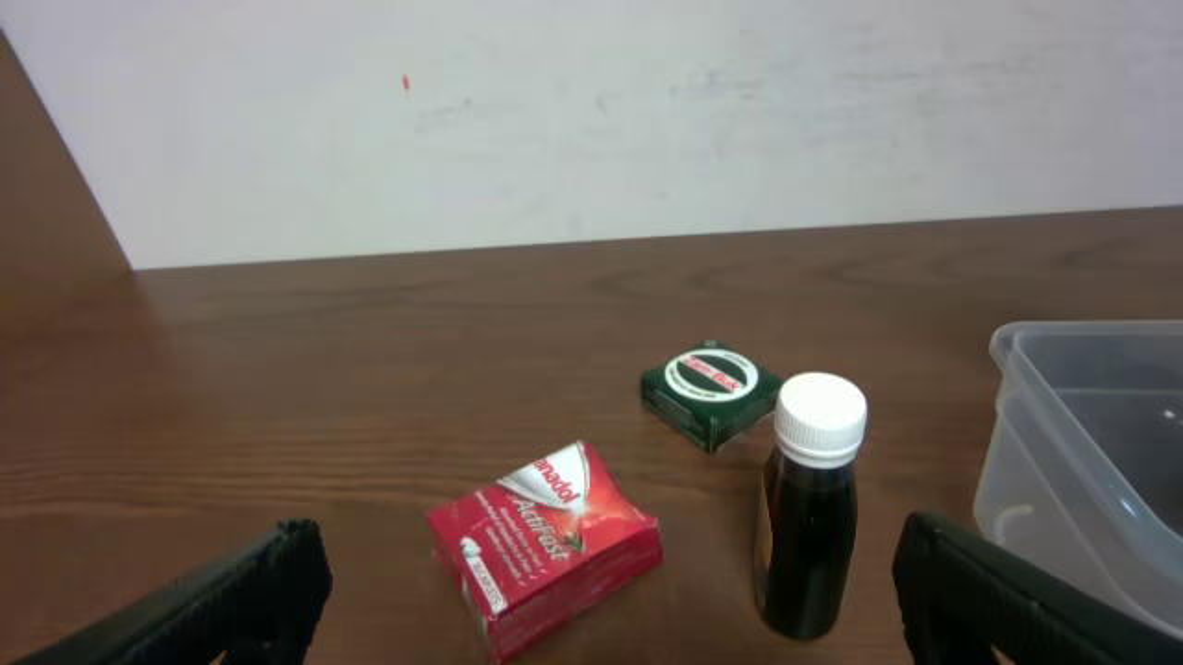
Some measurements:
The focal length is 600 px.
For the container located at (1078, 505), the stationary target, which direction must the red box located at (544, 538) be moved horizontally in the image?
Right.
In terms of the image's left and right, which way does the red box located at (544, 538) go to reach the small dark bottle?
Right.
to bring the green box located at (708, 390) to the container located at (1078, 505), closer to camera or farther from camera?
Closer.
